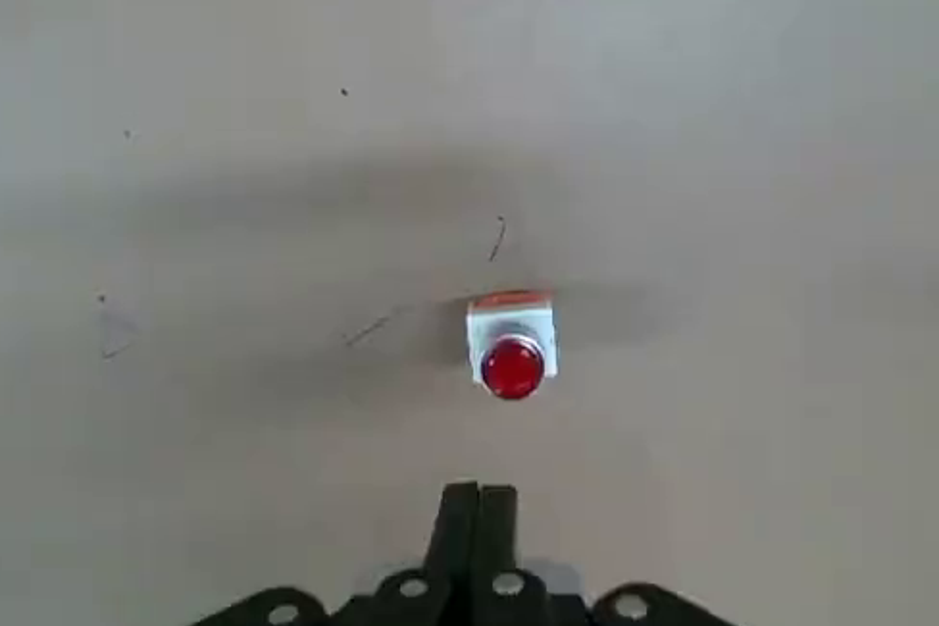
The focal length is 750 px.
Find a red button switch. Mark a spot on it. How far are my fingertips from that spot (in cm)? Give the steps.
Where the fingertips would meet: at (485, 516), depth ~ 15.6 cm
Red button switch: at (510, 366), depth ~ 28.7 cm
Ahead = object depth - fingertip depth = 28.7 - 15.6 = 13.1 cm
Right of the fingertips ~ 0.3 cm
Down from the fingertips ~ -1.2 cm
Total distance = sqrt(ahead**2 + right**2 + down**2) = sqrt(13.1**2 + 0.3**2 + (-1.2)**2) = 13.2 cm
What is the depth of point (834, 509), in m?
0.382
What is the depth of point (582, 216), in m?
0.352
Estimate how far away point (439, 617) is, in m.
0.105
